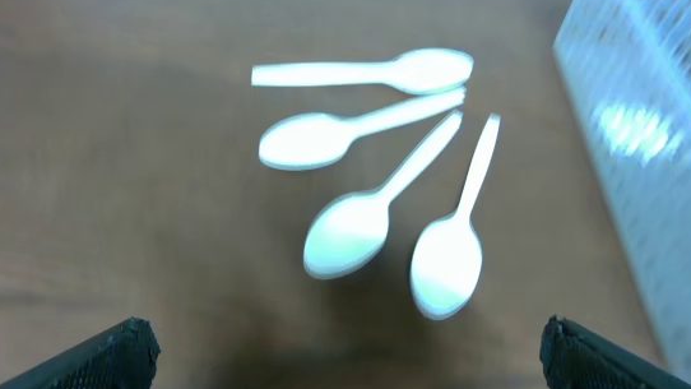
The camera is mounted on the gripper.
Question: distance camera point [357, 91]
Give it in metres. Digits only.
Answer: 0.319

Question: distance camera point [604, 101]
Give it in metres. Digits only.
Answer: 0.286

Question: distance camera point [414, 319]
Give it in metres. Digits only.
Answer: 0.221

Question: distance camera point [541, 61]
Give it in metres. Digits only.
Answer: 0.362

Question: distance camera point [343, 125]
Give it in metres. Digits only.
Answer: 0.297

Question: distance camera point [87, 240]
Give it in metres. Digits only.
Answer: 0.231

